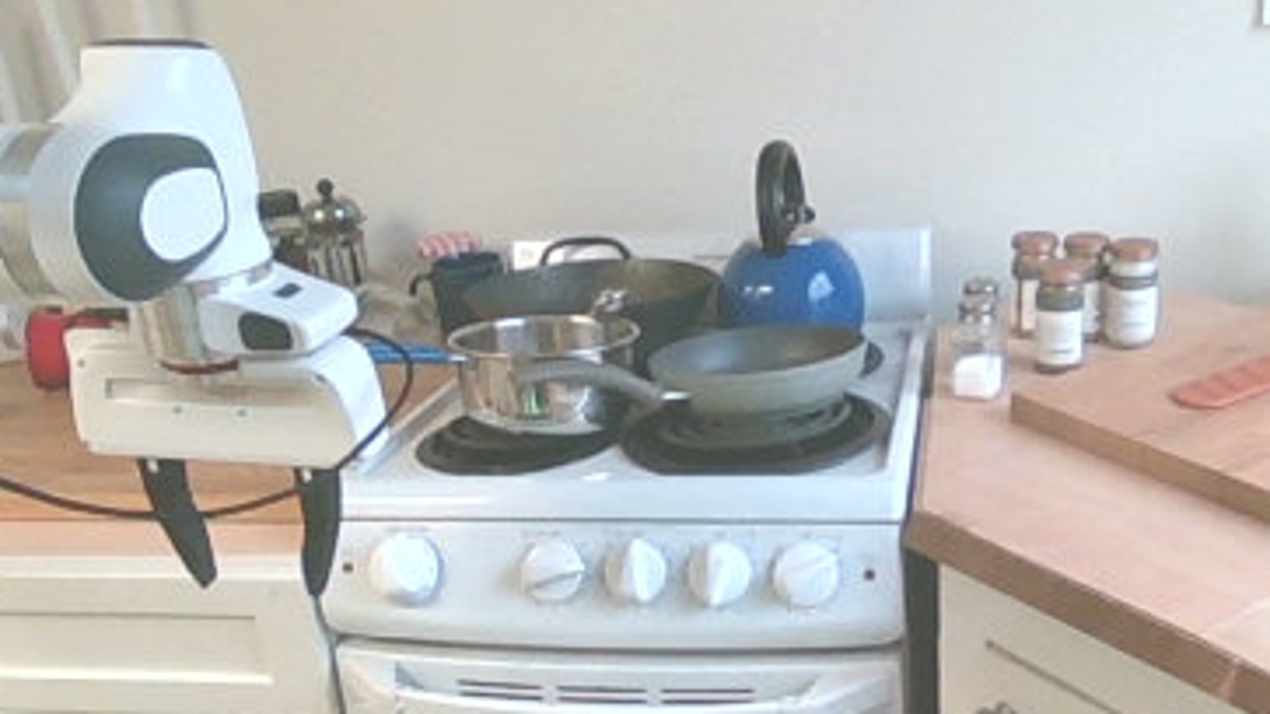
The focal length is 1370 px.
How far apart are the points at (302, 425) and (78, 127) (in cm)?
21.3
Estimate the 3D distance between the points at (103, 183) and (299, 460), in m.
0.221
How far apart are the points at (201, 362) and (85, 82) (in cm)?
17.1
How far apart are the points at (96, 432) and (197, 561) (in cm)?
10.5
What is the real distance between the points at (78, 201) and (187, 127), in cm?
9.5
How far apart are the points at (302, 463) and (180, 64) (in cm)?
24.5
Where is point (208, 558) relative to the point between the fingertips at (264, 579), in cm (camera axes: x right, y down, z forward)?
-3.9, -1.4, 0.4
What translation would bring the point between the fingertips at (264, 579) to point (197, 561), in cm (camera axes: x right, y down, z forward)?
-4.2, -1.2, -0.7
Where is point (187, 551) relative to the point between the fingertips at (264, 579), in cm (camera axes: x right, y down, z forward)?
-4.8, -1.9, -0.9
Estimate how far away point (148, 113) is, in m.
0.721
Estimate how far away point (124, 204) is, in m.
0.680
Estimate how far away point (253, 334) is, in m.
0.794
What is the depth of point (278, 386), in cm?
82.6
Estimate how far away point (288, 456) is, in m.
0.844
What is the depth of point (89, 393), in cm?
85.9
